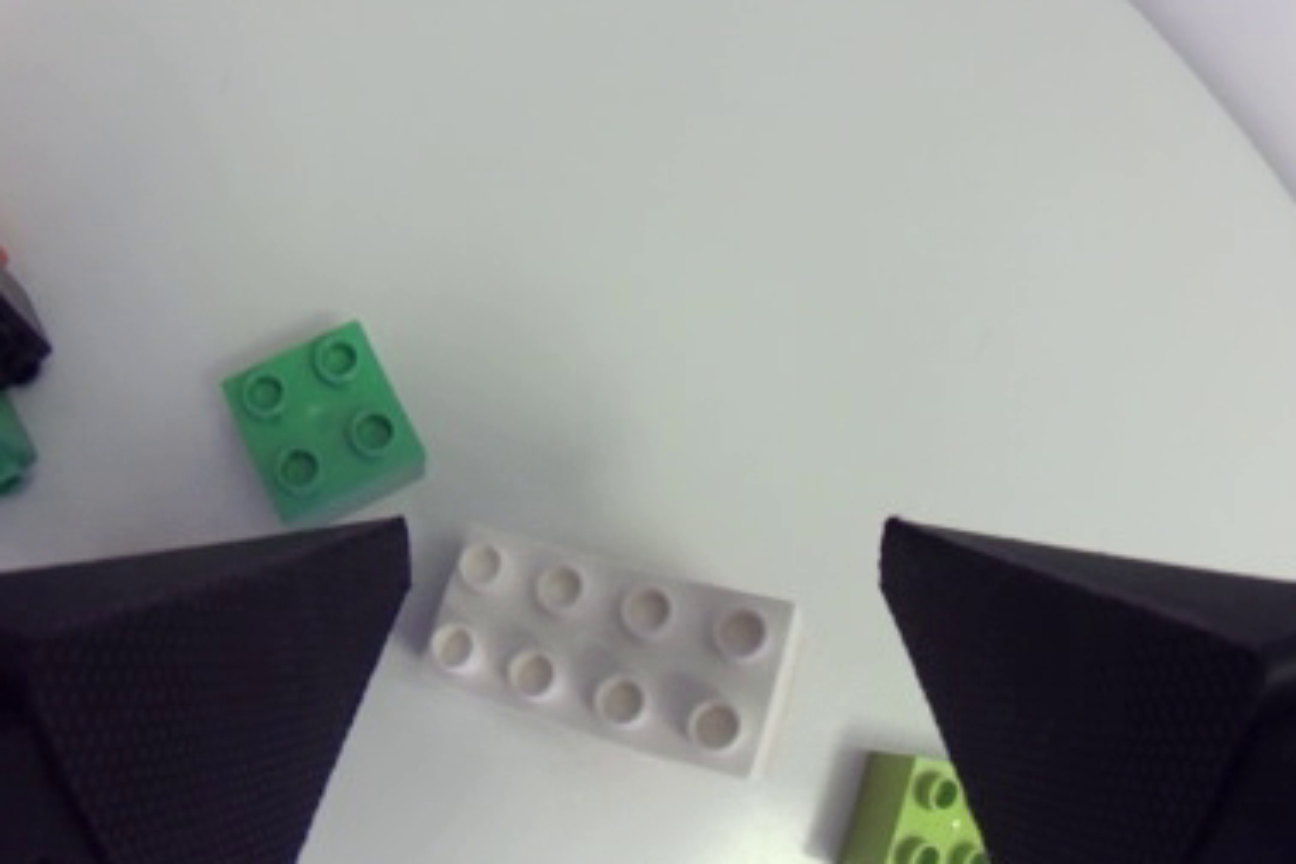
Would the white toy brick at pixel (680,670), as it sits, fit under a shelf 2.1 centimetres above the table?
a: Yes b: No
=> b: No
